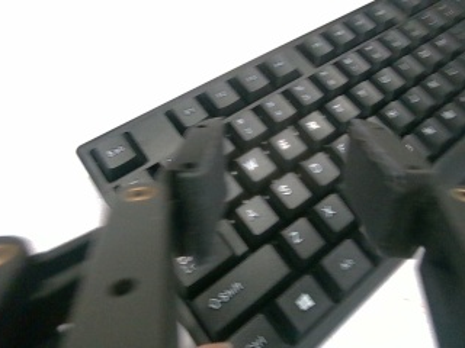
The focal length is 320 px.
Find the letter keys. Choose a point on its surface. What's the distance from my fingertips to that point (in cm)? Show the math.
Where the fingertips would meet: at (278, 160), depth ≈ 10.8 cm
Letter keys: at (286, 137), depth ≈ 15.1 cm
Ahead = object depth - fingertip depth = 15.1 - 10.8 = 4.3 cm
Right of the fingertips ≈ 0.6 cm
Down from the fingertips ≈ -1.3 cm
Distance = sqrt(ahead^2 + right^2 + down^2) = sqrt(4.3^2 + 0.6^2 + (-1.3)^2) = 4.5 cm
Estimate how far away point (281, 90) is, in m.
0.165
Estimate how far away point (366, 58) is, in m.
0.184
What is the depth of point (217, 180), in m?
0.091
